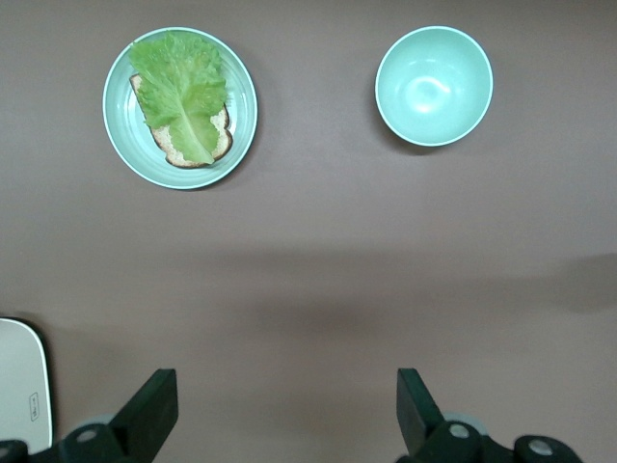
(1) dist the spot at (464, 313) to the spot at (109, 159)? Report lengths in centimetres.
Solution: Close to 53.5cm.
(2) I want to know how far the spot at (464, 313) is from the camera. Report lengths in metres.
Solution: That's 0.520m.
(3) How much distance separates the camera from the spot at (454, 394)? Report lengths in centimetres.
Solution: It's about 53.7cm away.
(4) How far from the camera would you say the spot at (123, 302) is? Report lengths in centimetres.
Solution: It's about 53.7cm away.
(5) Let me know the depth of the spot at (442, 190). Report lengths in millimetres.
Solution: Somewhere near 497mm.
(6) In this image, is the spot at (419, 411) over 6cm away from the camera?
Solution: yes
